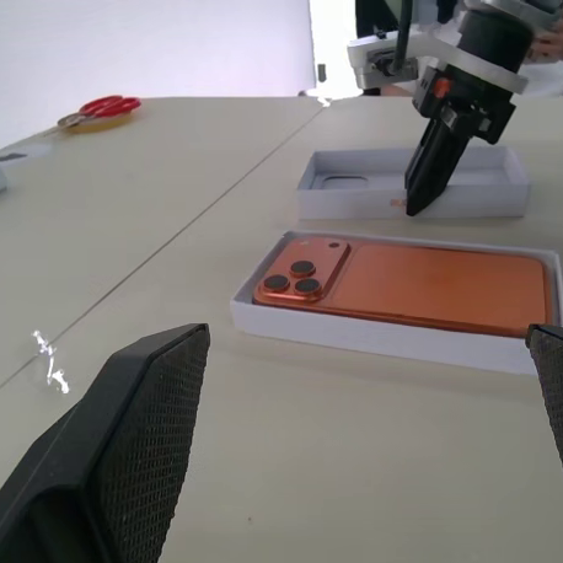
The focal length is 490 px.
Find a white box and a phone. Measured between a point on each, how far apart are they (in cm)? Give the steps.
White box: pixel (493, 353), depth ≈ 23.5 cm
Phone: pixel (497, 294), depth ≈ 25.6 cm
Offset in the image plane ≈ 3.0 cm
Depth offset = 25.6 - 23.5 = 2.1 cm
Distance = sqrt(offset in the image plane^2 + depth offset^2) = sqrt(3.0^2 + 2.1^2) = 3.7 cm
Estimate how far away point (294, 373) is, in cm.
25.2
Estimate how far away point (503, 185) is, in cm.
36.5
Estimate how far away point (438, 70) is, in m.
0.316
